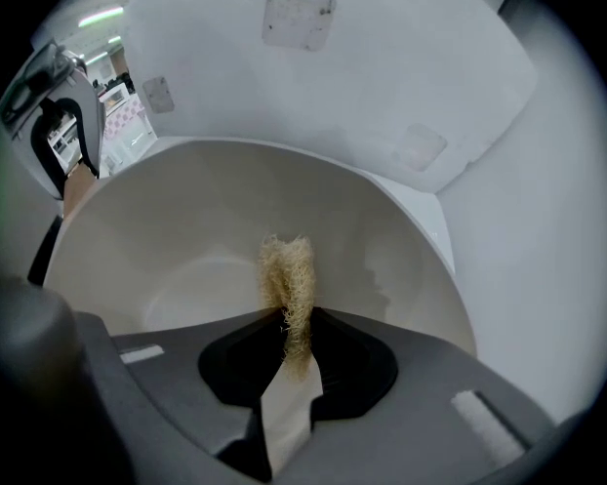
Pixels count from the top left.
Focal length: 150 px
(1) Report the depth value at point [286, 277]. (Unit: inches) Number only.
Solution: 4.0
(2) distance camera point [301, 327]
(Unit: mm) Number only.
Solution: 89
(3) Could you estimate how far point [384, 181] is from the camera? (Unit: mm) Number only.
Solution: 157
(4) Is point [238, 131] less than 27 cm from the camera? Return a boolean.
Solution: true
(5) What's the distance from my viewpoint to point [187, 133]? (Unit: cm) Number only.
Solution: 15.9
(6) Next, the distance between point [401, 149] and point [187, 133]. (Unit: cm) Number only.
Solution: 30.4
